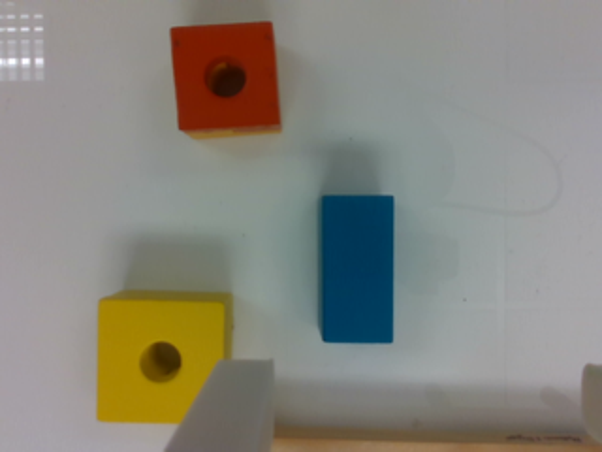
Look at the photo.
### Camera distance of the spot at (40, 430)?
About 26 centimetres

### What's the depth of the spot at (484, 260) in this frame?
About 26 centimetres

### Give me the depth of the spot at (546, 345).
About 26 centimetres

